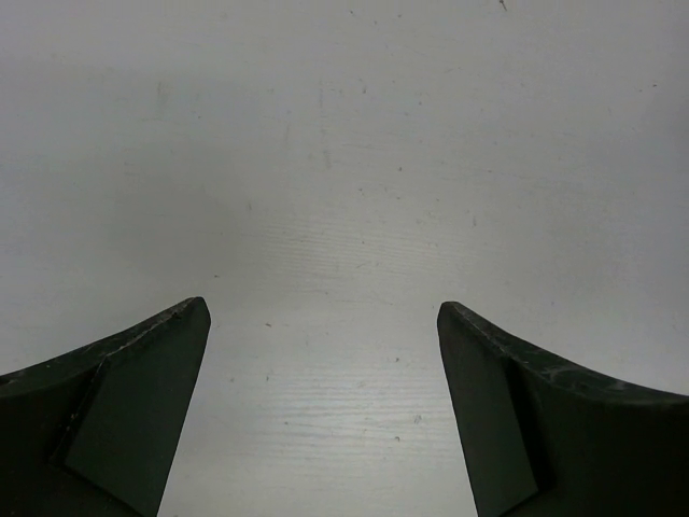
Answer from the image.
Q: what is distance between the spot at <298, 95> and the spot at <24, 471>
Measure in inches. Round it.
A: 11 inches
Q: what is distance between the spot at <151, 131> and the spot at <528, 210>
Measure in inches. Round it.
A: 11 inches
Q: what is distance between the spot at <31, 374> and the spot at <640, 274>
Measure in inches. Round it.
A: 16 inches
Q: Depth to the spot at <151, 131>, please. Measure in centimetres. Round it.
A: 28 centimetres
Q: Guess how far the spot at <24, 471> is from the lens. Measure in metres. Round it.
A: 0.07 metres
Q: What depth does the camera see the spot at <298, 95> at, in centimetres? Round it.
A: 30 centimetres
